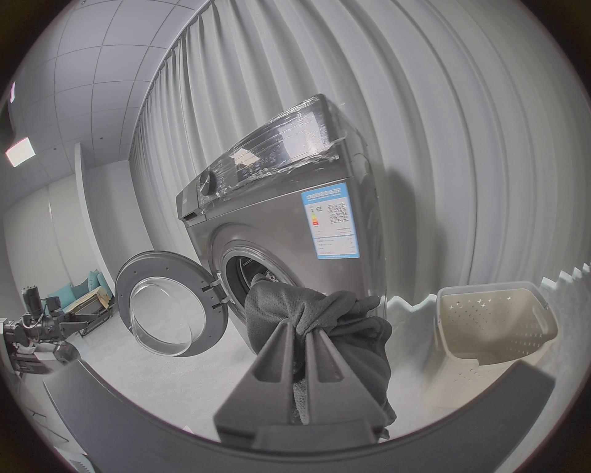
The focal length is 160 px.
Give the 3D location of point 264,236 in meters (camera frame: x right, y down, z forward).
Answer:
(-0.062, 0.000, 0.318)

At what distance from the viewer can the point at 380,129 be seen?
575mm

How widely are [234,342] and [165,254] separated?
0.712 m

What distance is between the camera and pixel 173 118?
1.137 m

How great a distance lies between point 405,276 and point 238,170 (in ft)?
2.889

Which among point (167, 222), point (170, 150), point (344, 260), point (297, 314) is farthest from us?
point (167, 222)

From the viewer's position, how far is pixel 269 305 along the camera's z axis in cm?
9.4

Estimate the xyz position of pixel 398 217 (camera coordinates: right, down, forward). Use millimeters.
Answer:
(480, -88, 672)

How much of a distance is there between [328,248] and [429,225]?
0.654 meters

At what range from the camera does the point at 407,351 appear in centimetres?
51.5

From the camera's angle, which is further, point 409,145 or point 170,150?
point 170,150

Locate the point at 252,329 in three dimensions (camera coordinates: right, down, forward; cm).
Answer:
(-2.9, 6.2, 9.6)

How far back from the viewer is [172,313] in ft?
1.515

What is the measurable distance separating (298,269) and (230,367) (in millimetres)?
804

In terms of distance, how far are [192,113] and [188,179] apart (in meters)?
0.595

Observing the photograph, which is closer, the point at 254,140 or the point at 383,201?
the point at 254,140

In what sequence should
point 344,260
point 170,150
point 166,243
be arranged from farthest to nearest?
point 166,243 > point 170,150 > point 344,260

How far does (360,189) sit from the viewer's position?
21.2 centimetres

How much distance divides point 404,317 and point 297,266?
777 mm

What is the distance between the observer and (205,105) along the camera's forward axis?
0.890 meters

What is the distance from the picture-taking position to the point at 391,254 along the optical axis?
2.428ft

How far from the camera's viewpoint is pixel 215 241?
45.2 centimetres

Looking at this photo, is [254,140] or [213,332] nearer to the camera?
[254,140]
